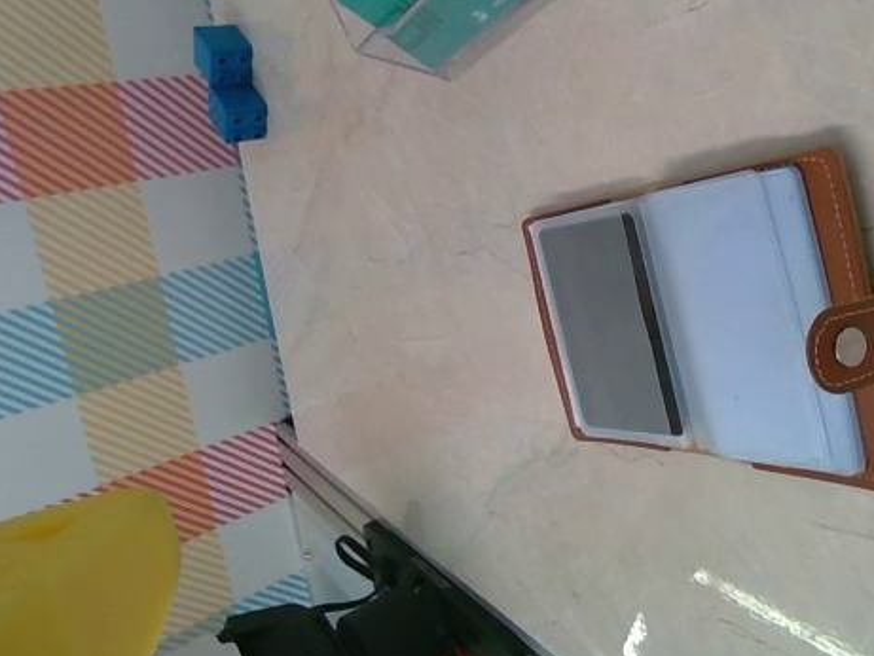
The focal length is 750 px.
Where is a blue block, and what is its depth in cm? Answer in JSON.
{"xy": [236, 107], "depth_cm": 56.2}
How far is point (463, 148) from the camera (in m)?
0.37
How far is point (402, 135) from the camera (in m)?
0.42
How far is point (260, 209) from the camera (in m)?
0.64
